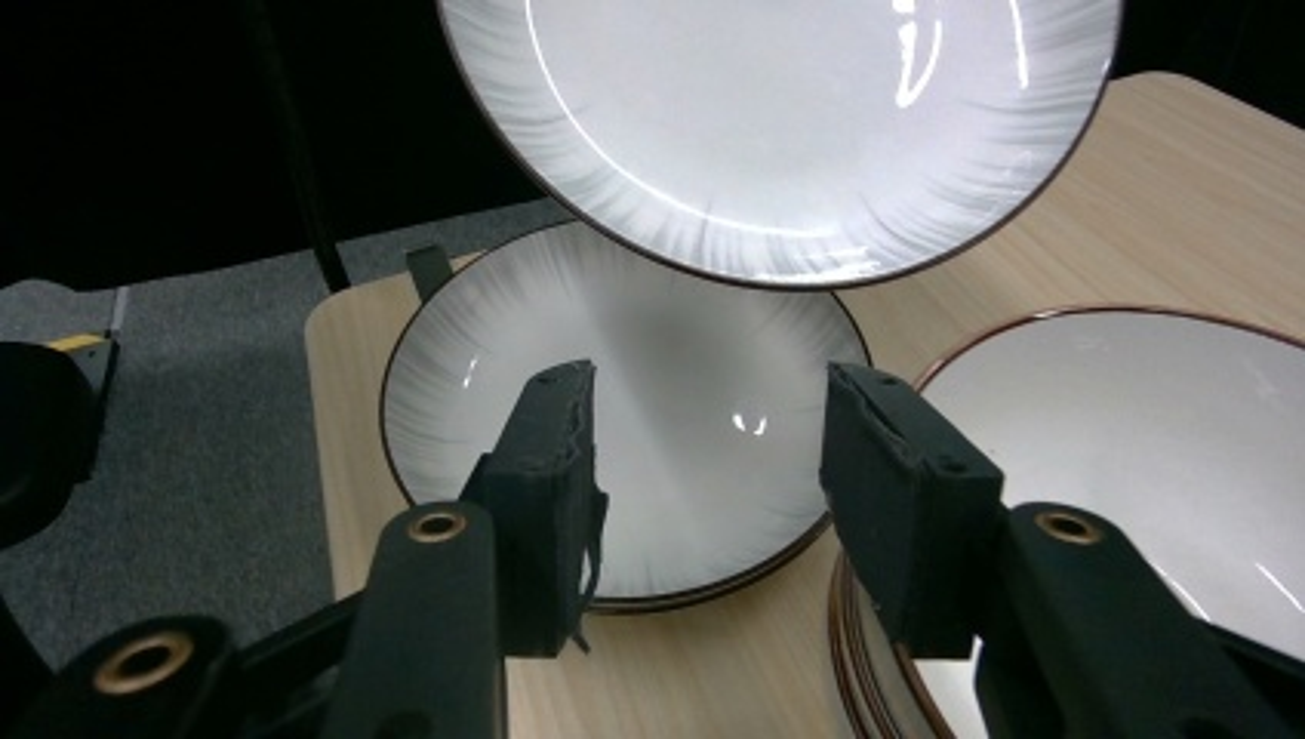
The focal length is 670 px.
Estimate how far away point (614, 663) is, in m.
0.218
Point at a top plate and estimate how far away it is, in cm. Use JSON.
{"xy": [789, 146], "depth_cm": 19.3}
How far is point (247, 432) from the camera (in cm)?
104.6
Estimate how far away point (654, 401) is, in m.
0.276
